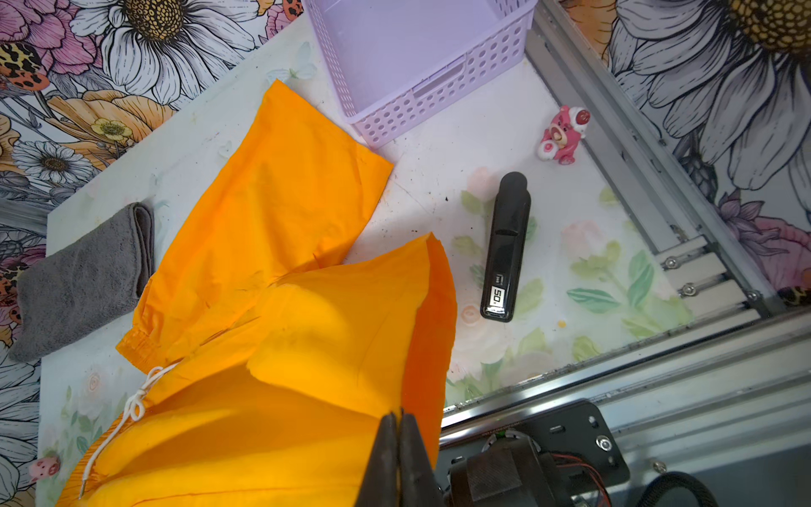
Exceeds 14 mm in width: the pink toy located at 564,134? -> Yes
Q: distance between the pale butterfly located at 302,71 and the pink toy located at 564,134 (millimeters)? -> 464 mm
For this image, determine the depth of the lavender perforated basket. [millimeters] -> 445 mm
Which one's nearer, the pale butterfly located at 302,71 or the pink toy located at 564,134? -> The pink toy
